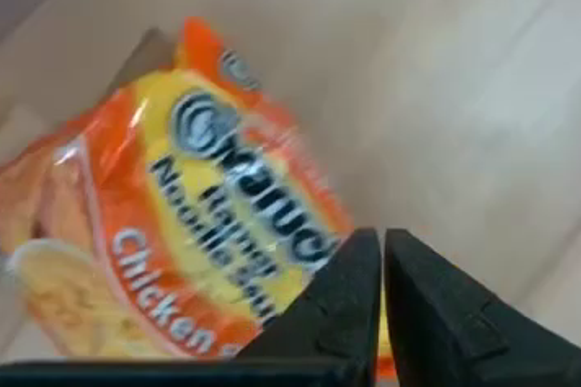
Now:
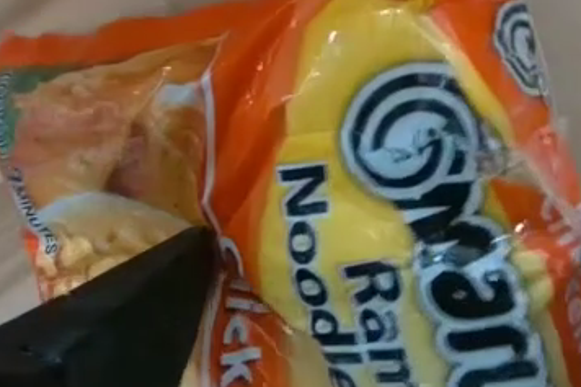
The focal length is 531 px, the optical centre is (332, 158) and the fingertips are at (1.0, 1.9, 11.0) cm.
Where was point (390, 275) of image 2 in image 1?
[219, 190]
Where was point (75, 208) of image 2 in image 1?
[33, 254]
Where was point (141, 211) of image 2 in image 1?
[60, 247]
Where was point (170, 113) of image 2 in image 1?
[63, 163]
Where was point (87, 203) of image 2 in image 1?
[32, 247]
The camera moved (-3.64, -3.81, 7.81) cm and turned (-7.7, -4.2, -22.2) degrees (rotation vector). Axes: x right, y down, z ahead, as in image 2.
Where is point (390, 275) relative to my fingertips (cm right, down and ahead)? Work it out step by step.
In image 1: (219, 190)
Lens distortion: small
With the camera's turn undone = (219, 190) rotated by (7.7, 4.2, 22.2) degrees = (268, 83)
Parallax in y = 83 - 275 = -192 px
Pixels from centre = 83 - 158 = -75 px
Depth = (focal length * move down - pixels from centre * move ahead) / parallax = (531 * (-3.81) - (-75) * 7.81) / (-192) = (-2023.11 - (-585.75)) / (-192) = -1437.36 / (-192) = 7.5 cm
Right of the camera = (x - centre x) * depth / focal length = (390 - 332) * 7.5 / 531 = 0.8 cm
Down from the camera = (y - centre y) * depth / focal length = (275 - 158) * 7.5 / 531 = 1.7 cm
Offset = (right, down, depth) - fingertips = (0.8, 1.7, 7.5) - (1.0, 1.9, 11.0) = (-0.2, -0.2, -3.5) cm
Between the fingers? maybe
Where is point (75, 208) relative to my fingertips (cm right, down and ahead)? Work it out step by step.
In image 1: (33, 254)
Lens distortion: small
With the camera's turn undone = (33, 254) rotated by (7.7, 4.2, 22.2) degrees = (82, 74)
Parallax in y = 74 - 208 = -134 px
Pixels from centre = 74 - 158 = -84 px
Depth = (focal length * move down - pixels from centre * move ahead) / parallax = (531 * (-3.81) - (-84) * 7.81) / (-134) = (-2023.11 - (-656.04)) / (-134) = -1367.07 / (-134) = 10.2 cm
Right of the camera = (x - centre x) * depth / focal length = (75 - 332) * 10.2 / 531 = -4.9 cm
Down from the camera = (y - centre y) * depth / focal length = (208 - 158) * 10.2 / 531 = 1.0 cm
Offset = (right, down, depth) - fingertips = (-4.9, 1.0, 10.2) - (1.0, 1.9, 11.0) = (-5.9, -0.9, -0.8) cm
Between the fingers? no
